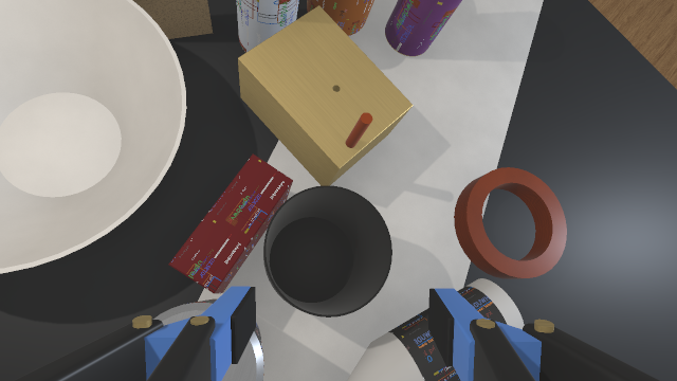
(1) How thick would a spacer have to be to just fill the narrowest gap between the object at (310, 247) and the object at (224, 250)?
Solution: 0.004 metres
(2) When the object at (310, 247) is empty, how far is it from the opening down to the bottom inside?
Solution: 0.084 metres
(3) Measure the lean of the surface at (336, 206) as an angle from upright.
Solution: 3°
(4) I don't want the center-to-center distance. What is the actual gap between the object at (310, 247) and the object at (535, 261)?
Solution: 0.104 metres
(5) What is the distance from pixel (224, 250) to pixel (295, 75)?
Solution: 0.148 metres
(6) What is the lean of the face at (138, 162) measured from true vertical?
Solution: 42°
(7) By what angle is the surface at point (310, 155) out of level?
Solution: 90°
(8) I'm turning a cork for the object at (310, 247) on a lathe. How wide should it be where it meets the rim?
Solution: 0.085 metres
